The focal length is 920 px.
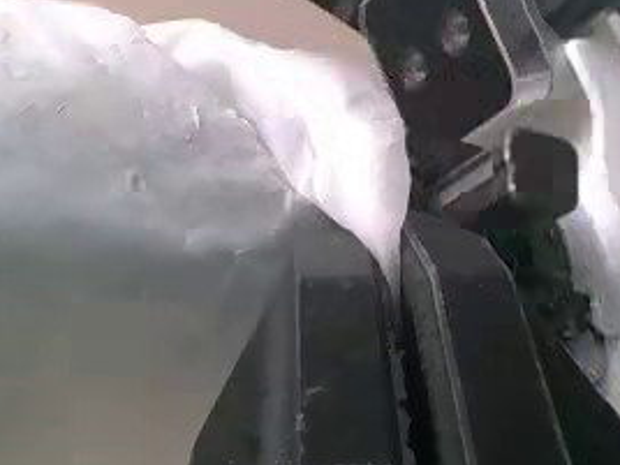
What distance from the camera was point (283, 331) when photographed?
7.1 centimetres

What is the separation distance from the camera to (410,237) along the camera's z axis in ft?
0.280

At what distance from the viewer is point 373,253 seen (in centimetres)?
8.6

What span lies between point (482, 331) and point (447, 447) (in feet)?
0.036

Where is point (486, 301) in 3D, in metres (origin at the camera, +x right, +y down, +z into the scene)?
(0.014, 0.006, 0.074)

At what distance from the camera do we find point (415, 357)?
0.071 meters

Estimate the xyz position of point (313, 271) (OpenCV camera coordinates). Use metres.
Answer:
(0.000, 0.003, 0.076)

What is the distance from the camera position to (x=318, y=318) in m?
0.071

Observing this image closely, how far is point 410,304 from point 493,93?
0.266 feet

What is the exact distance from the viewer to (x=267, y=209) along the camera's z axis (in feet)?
0.399

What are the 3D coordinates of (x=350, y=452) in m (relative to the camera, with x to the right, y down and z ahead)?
(0.003, 0.015, 0.062)

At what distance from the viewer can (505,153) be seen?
5.76 inches

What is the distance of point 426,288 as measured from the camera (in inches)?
3.01

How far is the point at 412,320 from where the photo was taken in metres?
0.075
